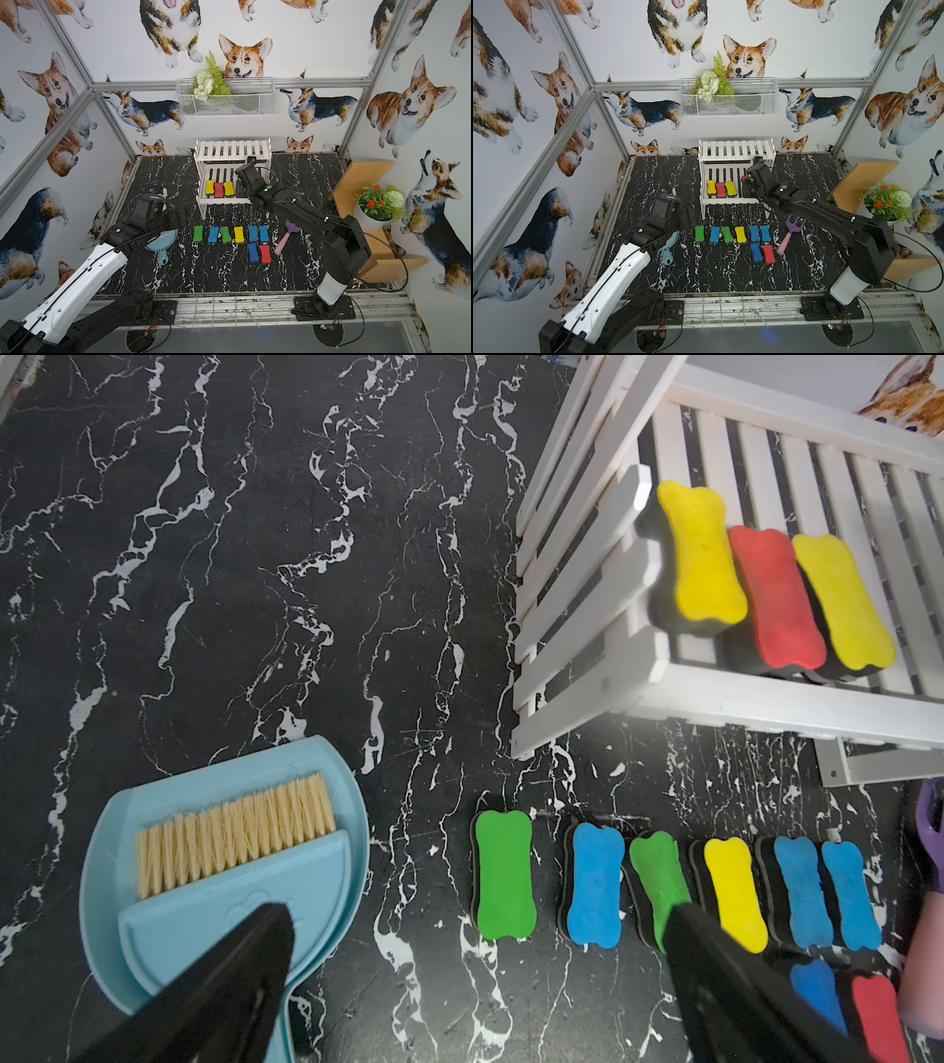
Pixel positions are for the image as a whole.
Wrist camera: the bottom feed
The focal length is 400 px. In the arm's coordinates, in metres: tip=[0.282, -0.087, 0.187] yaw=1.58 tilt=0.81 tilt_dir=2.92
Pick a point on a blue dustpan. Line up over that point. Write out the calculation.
Blue dustpan: pixel (223, 881)
Spot straight below the gripper: (419, 871)
Offset right in the picture ≈ -0.111 m
Offset up in the picture ≈ -0.002 m
Picture right, in the arm's axes = (cos(yaw), sin(yaw)) = (cos(1.58), sin(1.58)) = (-0.009, 1.000)
Picture up, in the arm's axes = (-sin(yaw), cos(yaw)) = (-1.000, -0.009)
Move = offset right × picture right + offset up × picture up = -0.111 × (-0.009, 1.000) + (-0.002) × (-1.000, -0.009) = (0.003, -0.111) m
Goal = tip + move = (0.282, -0.087) + (0.003, -0.111) = (0.285, -0.198) m
Length of the move = √(0.003² + (-0.111)²) = 0.111 m
Lined up already (within 0.02 m)? 0.111 ≥ 0.02, so no
